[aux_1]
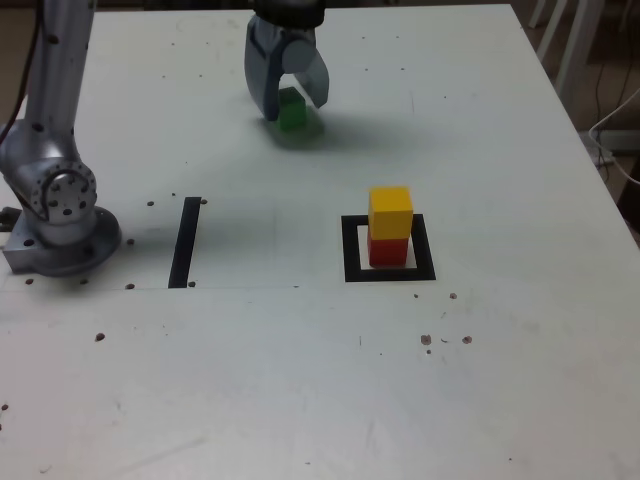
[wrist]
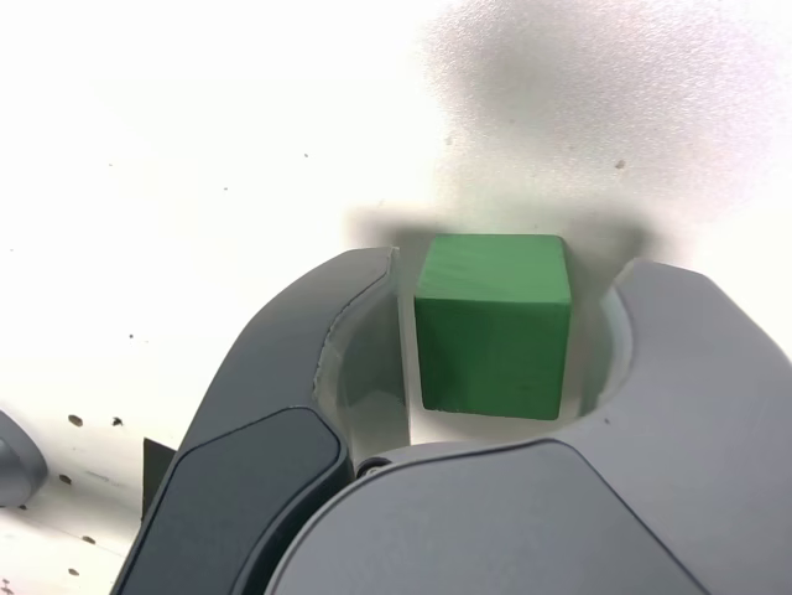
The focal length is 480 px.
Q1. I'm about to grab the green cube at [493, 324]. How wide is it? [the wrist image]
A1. 4.0 cm.

